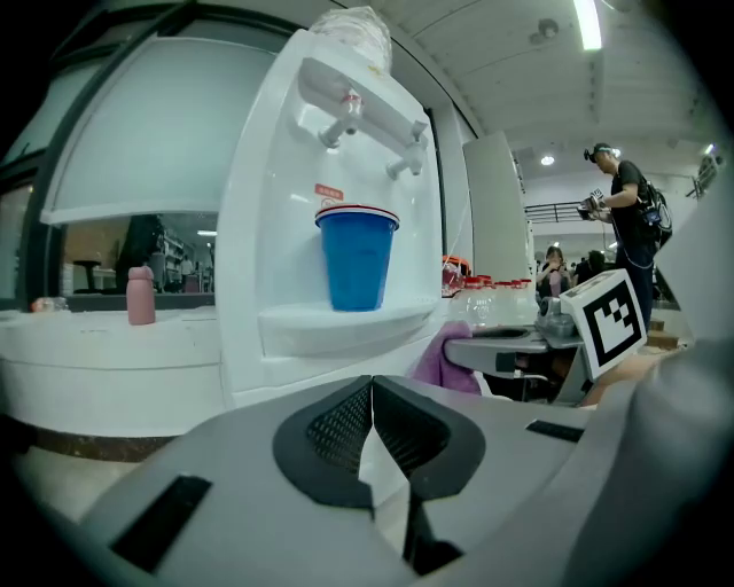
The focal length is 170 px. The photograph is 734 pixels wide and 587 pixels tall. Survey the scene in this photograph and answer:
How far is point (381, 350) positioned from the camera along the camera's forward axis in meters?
0.188

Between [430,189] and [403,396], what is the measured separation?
0.302m

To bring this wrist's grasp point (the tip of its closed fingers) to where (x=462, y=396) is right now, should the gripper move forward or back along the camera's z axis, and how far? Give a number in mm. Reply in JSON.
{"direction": "back", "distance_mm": 36}

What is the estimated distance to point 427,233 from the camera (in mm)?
267

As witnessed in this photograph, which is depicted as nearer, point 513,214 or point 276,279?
point 276,279

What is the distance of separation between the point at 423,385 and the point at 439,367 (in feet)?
0.358

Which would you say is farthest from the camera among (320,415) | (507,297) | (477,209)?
(477,209)

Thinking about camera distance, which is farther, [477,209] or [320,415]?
[477,209]

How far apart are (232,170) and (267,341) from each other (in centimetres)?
12.6

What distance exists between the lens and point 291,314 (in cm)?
11.7

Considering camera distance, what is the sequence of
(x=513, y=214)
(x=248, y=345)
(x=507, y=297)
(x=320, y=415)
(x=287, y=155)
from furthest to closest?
(x=513, y=214), (x=507, y=297), (x=287, y=155), (x=248, y=345), (x=320, y=415)

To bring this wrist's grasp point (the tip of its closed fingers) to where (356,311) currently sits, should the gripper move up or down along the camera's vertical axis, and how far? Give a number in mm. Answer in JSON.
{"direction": "up", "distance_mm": 38}

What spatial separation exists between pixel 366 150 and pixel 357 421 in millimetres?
293

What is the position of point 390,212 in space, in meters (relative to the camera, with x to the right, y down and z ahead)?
(0.017, -0.061, 0.124)

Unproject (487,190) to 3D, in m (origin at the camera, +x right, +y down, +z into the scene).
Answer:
(0.998, -0.850, 1.152)

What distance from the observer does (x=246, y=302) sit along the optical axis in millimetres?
104

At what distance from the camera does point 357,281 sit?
0.436ft

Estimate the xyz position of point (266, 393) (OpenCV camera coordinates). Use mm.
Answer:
(-79, 79, 112)

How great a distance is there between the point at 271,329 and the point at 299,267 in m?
0.066

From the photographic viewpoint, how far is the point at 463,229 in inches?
52.67

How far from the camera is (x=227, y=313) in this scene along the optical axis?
0.317 ft

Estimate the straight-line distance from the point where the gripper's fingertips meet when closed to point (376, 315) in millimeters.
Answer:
44

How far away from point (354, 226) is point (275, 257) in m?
0.076

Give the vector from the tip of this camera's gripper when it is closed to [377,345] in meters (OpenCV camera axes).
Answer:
(0.003, 0.005, 0.074)

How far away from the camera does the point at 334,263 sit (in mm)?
134

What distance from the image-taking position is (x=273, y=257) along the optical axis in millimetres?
139

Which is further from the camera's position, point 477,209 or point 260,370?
point 477,209
